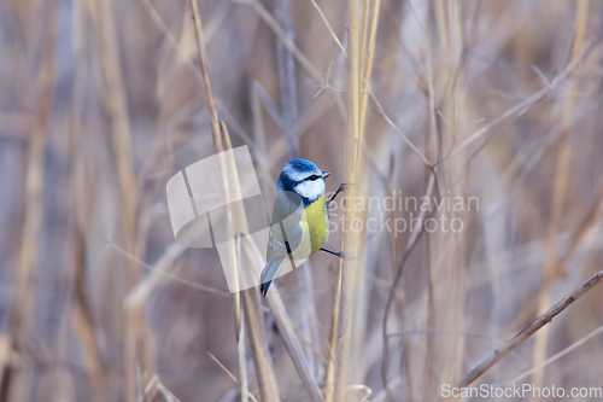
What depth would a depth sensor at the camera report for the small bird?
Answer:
0.467 meters
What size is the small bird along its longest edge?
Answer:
0.110 meters
